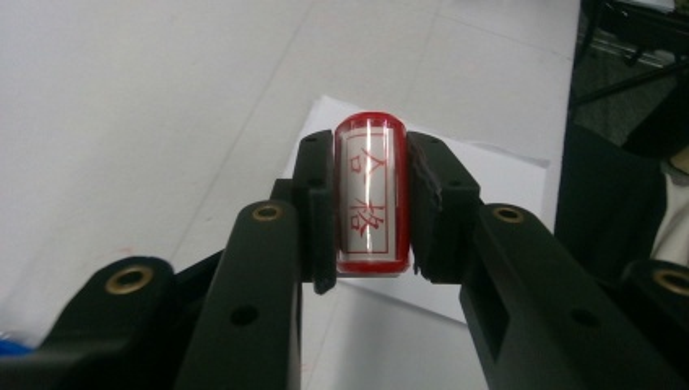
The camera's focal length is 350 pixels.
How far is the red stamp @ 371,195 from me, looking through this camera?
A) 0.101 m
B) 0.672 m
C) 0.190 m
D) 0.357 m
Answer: A
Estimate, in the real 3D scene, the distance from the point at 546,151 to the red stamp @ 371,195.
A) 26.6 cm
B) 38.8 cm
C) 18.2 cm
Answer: C
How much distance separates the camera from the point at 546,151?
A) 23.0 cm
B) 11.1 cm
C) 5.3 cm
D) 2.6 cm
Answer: A
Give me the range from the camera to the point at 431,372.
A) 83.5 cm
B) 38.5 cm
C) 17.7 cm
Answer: C
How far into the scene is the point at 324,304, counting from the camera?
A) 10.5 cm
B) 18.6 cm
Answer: B
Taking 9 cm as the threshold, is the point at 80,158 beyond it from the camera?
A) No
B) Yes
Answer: B
